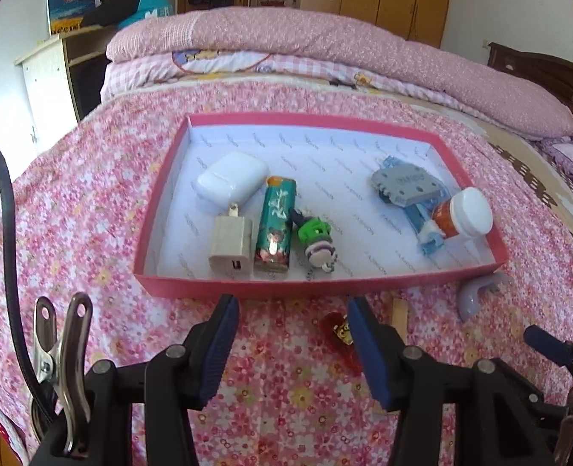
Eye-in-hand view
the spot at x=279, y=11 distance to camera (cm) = 57
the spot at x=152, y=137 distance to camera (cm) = 24
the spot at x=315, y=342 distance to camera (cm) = 15
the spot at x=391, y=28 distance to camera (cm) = 196
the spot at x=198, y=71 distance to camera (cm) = 58
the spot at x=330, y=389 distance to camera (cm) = 13
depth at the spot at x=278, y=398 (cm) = 13
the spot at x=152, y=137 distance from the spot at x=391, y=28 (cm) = 295
